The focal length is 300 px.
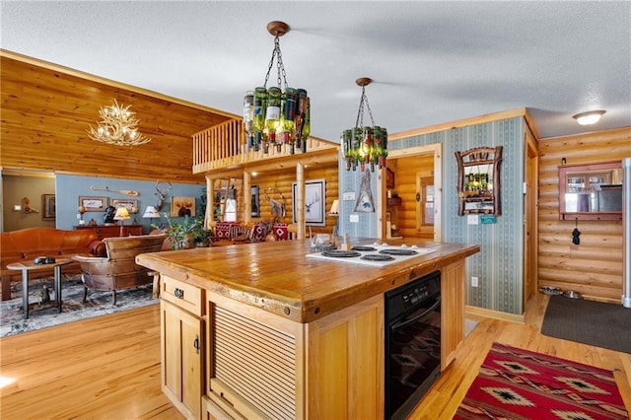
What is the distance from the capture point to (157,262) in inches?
67.6

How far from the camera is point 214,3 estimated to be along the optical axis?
1.64 metres

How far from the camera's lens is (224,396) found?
4.75ft

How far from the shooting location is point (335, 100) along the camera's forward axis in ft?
10.3

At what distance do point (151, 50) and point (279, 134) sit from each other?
113 cm

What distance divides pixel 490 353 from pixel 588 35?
8.17 ft

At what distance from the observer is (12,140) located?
6.02m

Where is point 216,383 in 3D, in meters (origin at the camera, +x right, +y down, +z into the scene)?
(-0.49, 0.86, 1.49)

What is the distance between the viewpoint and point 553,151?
445 centimetres

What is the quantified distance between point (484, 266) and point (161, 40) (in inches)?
152

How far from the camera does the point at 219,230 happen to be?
7758 mm

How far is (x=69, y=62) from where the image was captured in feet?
7.39

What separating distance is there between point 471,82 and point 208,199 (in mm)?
7867

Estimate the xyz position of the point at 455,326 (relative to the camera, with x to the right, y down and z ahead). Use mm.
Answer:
(1098, 913, 2348)

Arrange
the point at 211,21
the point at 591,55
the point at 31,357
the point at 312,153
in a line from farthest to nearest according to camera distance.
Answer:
the point at 312,153 > the point at 31,357 > the point at 591,55 > the point at 211,21

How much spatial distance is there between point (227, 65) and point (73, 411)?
259cm

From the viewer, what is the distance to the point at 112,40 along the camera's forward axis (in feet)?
6.49

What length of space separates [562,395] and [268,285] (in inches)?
89.9

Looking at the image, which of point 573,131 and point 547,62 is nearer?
point 547,62

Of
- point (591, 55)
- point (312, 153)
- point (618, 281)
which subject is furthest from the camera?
point (312, 153)

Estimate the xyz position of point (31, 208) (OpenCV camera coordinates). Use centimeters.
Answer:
(-831, -4, 877)

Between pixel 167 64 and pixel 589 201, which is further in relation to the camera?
pixel 589 201

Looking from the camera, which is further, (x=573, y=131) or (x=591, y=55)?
(x=573, y=131)
